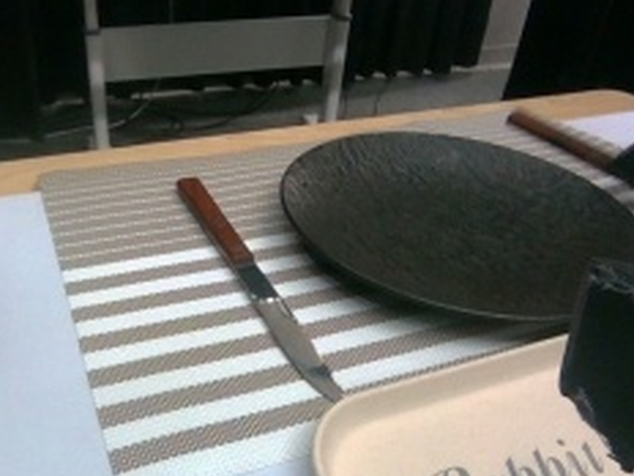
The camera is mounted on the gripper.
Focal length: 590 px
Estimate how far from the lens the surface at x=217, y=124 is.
The surface at x=217, y=124 sits about 2.01 metres away.
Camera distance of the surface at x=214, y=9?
It's 1.97 metres away.
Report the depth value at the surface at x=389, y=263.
Roughly 0.33 metres from the viewpoint.
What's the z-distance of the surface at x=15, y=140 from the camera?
1.76 metres or so.
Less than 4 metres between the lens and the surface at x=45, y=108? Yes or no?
Yes
